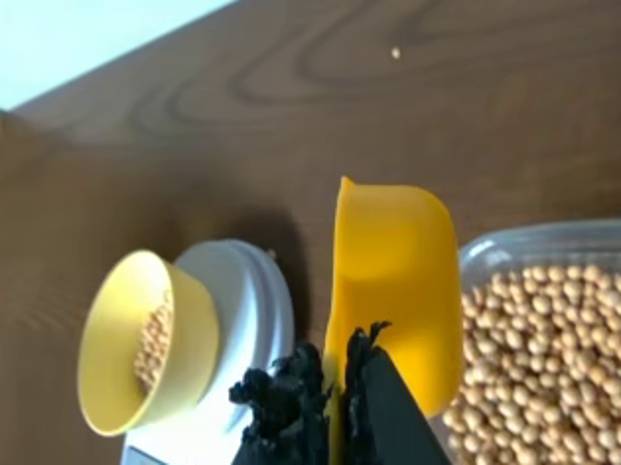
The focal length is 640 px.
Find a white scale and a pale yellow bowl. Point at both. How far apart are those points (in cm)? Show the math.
White scale: at (176, 452), depth ≈ 44.1 cm
Pale yellow bowl: at (101, 379), depth ≈ 45.3 cm
Difference in the image plane ≈ 7.3 cm
Depth difference = 45.3 − 44.1 = 1.2 cm
Straight-line distance = √(difference in the image plane² + depth difference²) = √(7.3² + 1.2²) = 7.4 cm
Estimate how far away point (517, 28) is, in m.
0.386
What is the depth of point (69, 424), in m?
0.603
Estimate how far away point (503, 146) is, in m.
0.364
